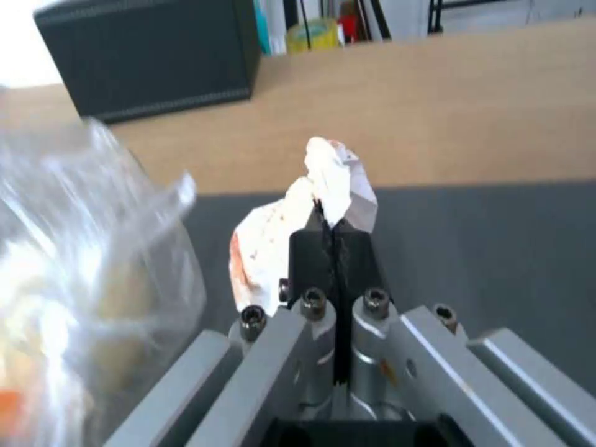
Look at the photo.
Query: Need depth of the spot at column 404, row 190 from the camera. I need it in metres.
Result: 0.208 m.
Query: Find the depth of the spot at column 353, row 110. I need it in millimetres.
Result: 290 mm.
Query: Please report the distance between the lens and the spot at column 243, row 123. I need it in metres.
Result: 0.299 m.
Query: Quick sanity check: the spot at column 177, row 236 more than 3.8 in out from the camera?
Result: Yes.
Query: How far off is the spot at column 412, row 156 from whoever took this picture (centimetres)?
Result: 23.4 cm.
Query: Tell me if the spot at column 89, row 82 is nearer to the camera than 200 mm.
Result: No.
